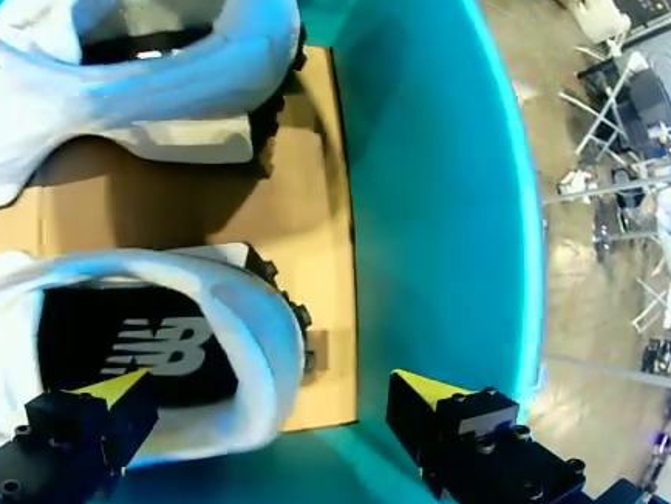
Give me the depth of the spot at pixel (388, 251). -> Approx. 177 mm
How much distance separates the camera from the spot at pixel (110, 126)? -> Approx. 120 mm
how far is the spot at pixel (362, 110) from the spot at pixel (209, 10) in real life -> Approx. 109 mm
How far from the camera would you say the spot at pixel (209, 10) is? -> Approx. 129 mm
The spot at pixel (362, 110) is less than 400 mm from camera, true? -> Yes
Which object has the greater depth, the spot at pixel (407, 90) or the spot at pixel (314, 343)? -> The spot at pixel (314, 343)
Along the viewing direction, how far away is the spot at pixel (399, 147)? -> Approx. 159 mm
